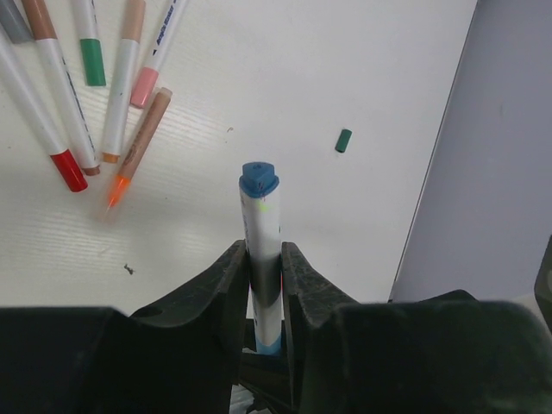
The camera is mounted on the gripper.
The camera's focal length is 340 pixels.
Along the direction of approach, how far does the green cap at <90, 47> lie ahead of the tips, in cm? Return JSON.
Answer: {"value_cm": 15.2}
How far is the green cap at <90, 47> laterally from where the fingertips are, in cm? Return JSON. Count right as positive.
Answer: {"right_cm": -12.3}
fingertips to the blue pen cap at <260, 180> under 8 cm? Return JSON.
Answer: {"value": true}
